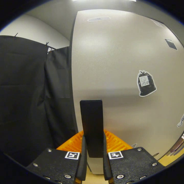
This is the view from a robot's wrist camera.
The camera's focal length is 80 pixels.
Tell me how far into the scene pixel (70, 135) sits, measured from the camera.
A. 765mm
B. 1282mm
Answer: A
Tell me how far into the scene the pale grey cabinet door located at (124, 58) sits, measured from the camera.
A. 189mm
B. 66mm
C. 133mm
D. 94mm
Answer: C
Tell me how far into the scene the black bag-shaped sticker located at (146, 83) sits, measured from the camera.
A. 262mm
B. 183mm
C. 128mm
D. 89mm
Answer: C
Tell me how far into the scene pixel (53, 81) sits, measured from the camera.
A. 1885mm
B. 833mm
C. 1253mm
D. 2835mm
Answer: B
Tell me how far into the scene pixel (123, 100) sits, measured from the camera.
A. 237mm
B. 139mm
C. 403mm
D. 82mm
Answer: B
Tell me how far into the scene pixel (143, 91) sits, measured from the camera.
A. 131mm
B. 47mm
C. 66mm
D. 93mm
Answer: A
